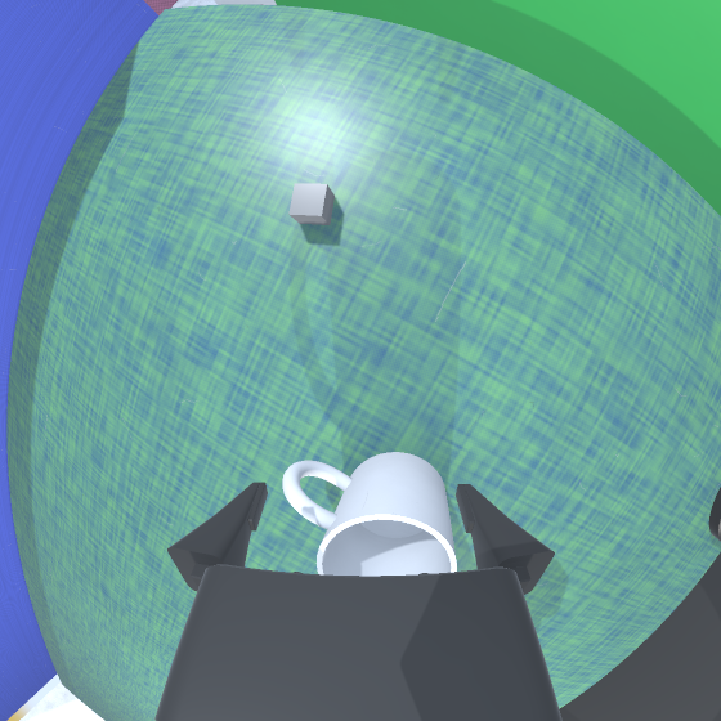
The block at x=312, y=204 is positioned to the gripper's left.
In the pointing direction, the distance still to close between the jaws and the block at x=312, y=204 is 11.6 cm.
The arm's lateral step to align the jaws with the mug at x=379, y=497 is 0.9 cm right.
